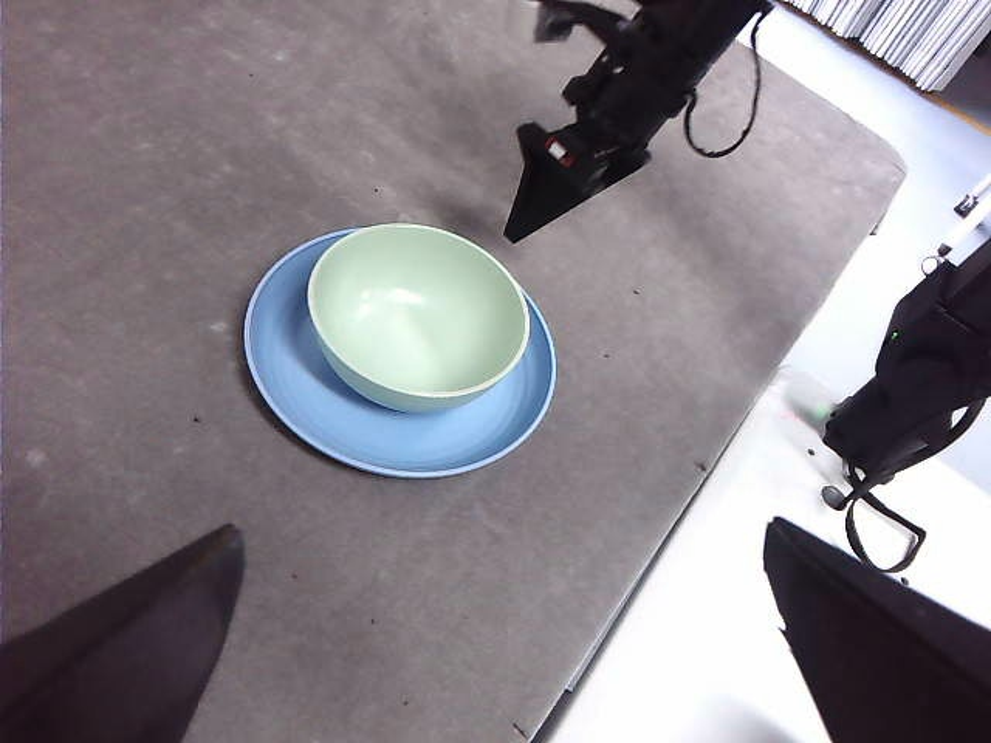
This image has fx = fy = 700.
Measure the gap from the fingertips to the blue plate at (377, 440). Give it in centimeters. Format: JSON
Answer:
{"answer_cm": 31.5}
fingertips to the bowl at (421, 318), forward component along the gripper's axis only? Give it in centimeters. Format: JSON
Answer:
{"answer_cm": 36.4}
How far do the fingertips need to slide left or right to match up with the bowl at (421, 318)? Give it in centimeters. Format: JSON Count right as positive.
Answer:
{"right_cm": -6.0}
